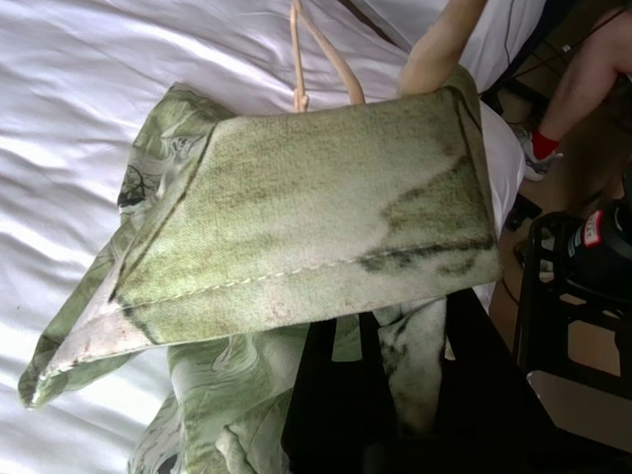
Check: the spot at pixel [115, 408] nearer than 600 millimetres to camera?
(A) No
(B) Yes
(B)
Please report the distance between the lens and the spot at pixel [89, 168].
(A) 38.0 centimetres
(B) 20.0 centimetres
(A)
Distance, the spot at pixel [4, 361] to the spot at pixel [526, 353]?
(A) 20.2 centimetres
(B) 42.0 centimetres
(B)
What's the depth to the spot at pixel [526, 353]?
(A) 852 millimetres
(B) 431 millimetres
(B)
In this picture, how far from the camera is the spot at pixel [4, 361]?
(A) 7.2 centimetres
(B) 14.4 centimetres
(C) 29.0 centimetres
(C)
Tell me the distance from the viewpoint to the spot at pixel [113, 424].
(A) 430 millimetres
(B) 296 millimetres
(B)
